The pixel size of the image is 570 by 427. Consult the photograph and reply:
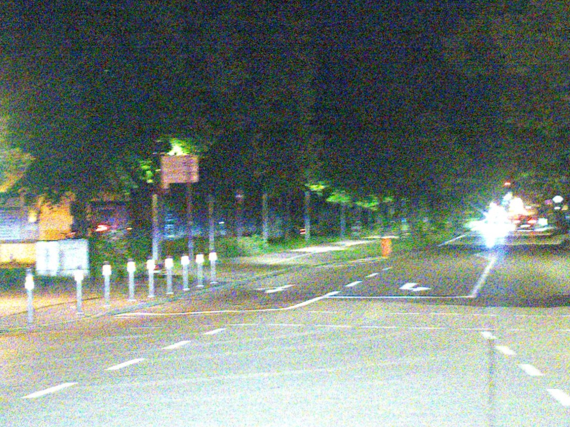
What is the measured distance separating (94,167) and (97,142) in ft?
14.6

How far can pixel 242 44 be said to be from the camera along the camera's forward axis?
58.6 metres

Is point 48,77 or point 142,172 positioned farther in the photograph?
point 142,172

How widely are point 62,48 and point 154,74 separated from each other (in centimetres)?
459

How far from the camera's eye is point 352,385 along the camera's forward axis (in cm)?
1716

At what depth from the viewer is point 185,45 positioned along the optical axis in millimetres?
52084

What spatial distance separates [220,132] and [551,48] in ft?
58.2

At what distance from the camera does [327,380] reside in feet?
58.3

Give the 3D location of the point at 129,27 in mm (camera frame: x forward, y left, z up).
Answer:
(51693, 4516, 5381)

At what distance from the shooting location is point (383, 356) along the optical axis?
2114cm

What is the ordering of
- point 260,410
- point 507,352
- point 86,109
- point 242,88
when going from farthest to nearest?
point 242,88, point 86,109, point 507,352, point 260,410

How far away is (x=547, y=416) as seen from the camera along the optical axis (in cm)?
1453

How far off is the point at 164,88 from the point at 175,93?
0.40 meters

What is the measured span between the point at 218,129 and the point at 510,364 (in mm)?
34397

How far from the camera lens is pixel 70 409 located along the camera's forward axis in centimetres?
1471

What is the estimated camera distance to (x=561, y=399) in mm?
16057

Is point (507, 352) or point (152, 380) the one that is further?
point (507, 352)

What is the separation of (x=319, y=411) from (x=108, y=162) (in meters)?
41.5

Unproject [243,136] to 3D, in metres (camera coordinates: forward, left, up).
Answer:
(61.10, 1.45, 2.63)

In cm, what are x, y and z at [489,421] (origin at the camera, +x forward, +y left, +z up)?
(1414, -163, -165)

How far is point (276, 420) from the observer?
1407 cm

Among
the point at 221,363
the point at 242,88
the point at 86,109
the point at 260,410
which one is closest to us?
the point at 260,410

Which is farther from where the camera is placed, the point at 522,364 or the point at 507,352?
the point at 507,352
